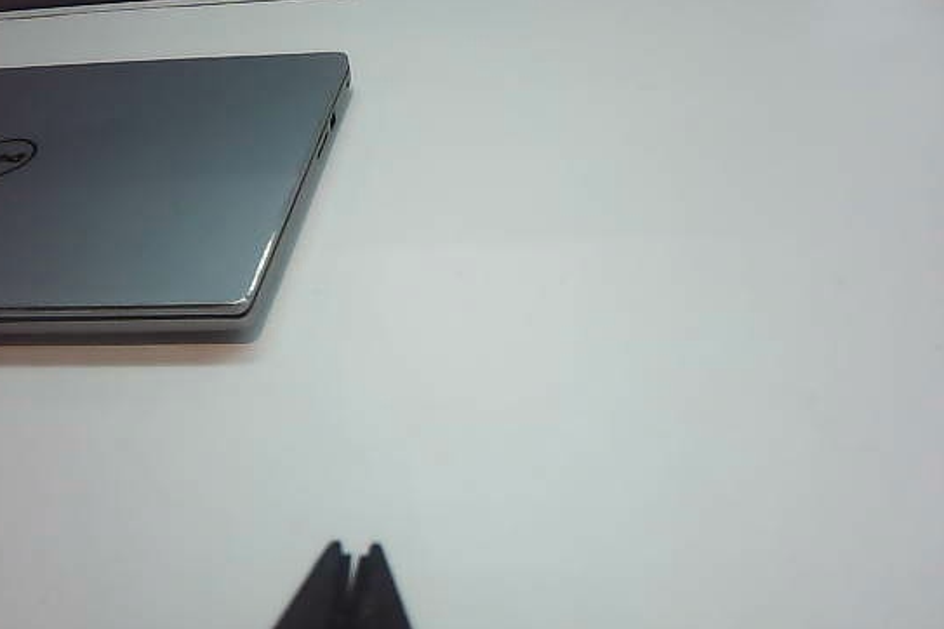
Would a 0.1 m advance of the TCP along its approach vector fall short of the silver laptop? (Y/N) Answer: Y
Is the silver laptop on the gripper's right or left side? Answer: left
